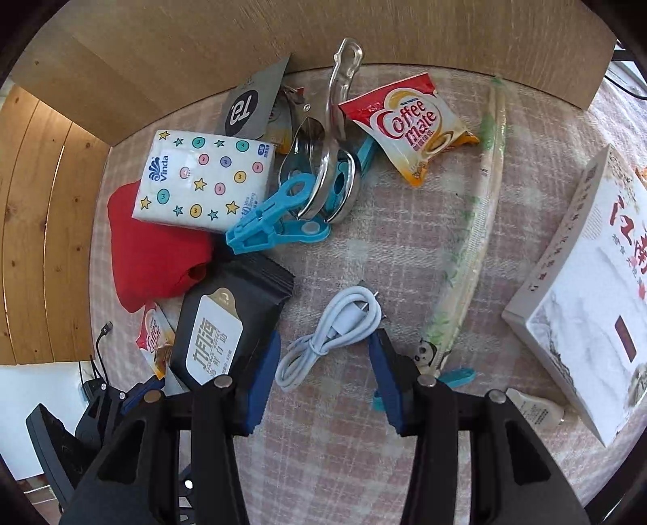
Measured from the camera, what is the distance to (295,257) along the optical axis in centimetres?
13.8

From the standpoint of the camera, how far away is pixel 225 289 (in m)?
0.140

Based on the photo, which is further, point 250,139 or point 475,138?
point 250,139

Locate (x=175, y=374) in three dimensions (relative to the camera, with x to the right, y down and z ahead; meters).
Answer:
(-0.117, 0.083, 0.158)

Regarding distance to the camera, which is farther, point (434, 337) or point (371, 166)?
point (371, 166)

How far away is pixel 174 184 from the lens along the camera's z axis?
4.12 inches

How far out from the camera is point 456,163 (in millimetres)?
108

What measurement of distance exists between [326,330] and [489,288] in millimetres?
85

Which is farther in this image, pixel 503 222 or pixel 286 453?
pixel 286 453

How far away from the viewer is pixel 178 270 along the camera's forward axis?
12.9cm

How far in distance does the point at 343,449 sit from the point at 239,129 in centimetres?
21.4

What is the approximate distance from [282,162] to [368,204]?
0.173ft

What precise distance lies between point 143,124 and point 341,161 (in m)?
0.267

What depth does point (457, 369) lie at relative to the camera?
4.28 inches

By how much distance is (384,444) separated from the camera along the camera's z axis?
0.396 ft

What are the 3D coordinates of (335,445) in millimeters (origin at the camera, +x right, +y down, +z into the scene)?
(7, 113, 131)

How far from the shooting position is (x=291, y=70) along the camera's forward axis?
135 millimetres

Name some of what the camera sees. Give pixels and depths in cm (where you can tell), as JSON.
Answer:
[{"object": "white printed box", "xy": [586, 314]}, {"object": "tissue pack", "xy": [202, 177], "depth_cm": 10.9}, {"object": "wooden panel", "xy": [364, 32]}, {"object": "coiled white cable", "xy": [335, 334]}]
